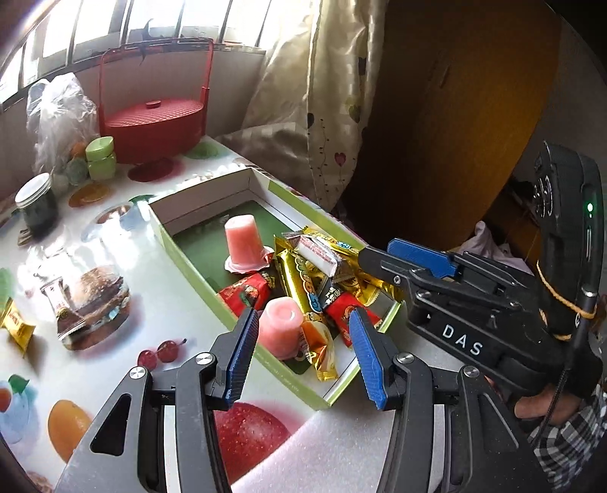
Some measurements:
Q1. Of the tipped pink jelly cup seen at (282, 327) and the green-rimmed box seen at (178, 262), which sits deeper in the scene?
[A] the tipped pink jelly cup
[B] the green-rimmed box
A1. [B] the green-rimmed box

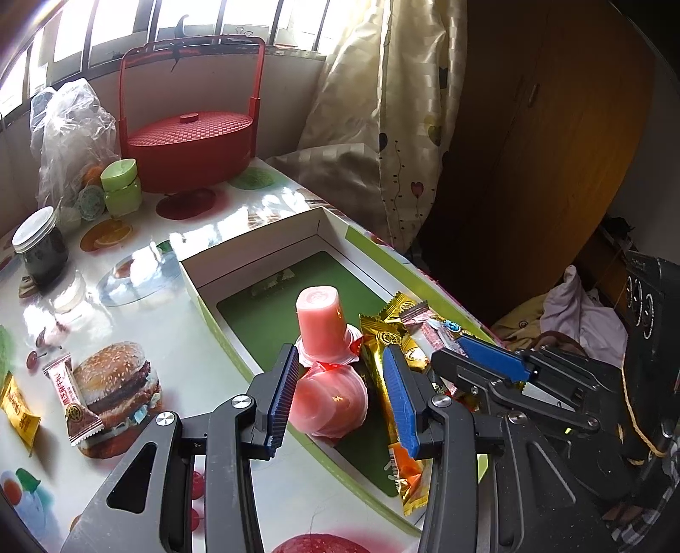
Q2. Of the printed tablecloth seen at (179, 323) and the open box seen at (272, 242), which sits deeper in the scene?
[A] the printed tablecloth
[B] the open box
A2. [B] the open box

